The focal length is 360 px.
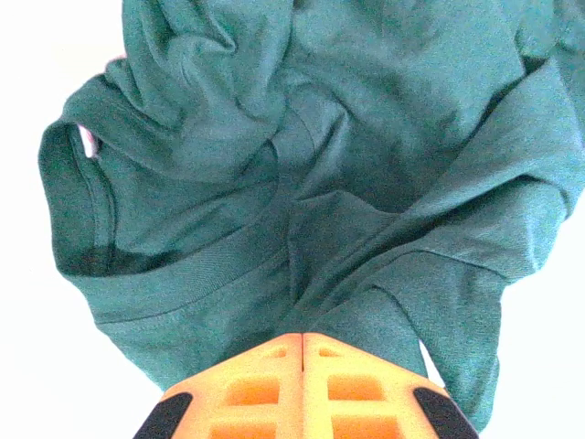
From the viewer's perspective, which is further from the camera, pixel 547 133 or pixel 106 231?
pixel 106 231

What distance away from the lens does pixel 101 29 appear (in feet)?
0.701

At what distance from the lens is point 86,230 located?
0.650 ft

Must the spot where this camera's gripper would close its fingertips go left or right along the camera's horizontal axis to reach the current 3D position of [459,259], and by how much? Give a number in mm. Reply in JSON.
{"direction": "right", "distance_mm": 69}

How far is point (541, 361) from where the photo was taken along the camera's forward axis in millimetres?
228

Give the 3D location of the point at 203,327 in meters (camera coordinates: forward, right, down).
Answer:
(0.204, -0.053, 0.062)

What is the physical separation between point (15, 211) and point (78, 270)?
52 millimetres

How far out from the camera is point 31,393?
7.50 inches

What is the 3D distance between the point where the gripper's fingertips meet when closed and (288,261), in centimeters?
11.8

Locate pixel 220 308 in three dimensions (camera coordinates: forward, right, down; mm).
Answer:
(206, -43, 51)

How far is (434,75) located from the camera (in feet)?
0.598

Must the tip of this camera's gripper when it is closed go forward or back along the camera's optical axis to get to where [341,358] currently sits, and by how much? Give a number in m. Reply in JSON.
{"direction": "back", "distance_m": 0.018}

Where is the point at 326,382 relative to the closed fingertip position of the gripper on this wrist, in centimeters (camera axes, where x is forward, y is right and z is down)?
(-2.5, 0.4, -0.3)

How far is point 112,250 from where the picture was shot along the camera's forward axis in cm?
20.3

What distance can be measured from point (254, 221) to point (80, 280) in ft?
0.315

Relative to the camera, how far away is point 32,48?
20.8 centimetres

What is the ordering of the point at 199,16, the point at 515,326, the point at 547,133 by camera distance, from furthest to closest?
the point at 515,326, the point at 199,16, the point at 547,133

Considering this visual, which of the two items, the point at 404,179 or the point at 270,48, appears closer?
the point at 270,48

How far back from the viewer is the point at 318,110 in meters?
0.217

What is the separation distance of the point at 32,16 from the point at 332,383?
10.38 inches

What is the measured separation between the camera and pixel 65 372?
0.194 meters

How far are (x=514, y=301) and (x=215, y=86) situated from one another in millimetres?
228

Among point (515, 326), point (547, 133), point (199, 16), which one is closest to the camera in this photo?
point (547, 133)

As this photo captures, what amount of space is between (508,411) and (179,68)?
11.20 inches

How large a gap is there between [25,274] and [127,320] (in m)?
0.062

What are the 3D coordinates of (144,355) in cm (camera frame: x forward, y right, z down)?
(19.8, -8.5, 7.6)
